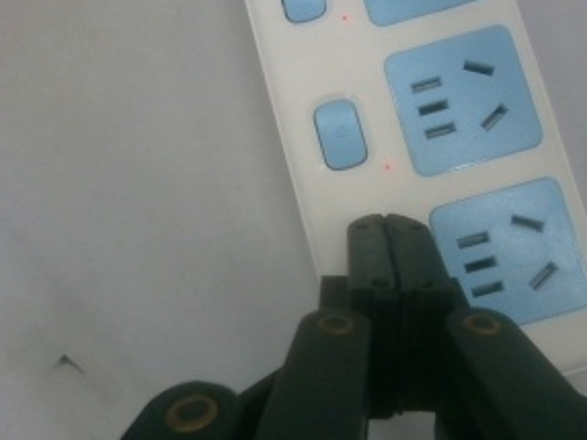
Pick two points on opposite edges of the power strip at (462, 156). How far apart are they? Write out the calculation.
Actual span ≈ 6.7 cm
Endpoints: (299, 202), (556, 130)
Apparent span = √((556 - 299)² + (202 - 130)²) = 267 px
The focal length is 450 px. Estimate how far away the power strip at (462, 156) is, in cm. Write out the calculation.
Depth = focal length × actual span / apparent span = 450 × 6.7 / 267 = 11.3 cm
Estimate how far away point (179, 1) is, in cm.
14.9
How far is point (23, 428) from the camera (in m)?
0.144
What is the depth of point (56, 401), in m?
0.144
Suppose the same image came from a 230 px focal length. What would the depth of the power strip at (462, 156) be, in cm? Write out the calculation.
Depth = focal length × actual span / apparent span = 230 × 6.7 / 267 = 5.8 cm
